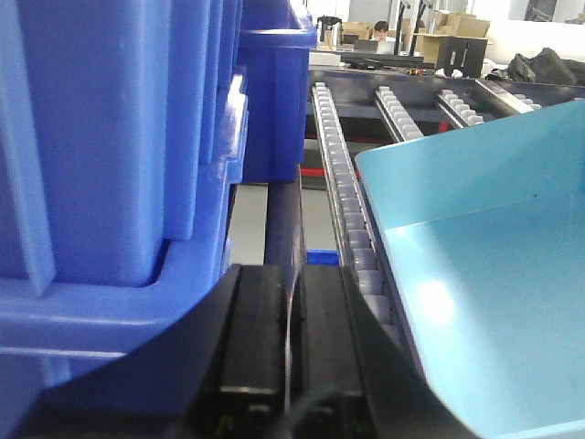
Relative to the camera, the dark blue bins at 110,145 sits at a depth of one hundred sixty millimetres.
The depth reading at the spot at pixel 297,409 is seventy-one millimetres.
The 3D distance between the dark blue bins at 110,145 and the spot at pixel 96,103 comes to fifteen millimetres.
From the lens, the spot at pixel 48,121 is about one hundred fifty-seven millimetres away.
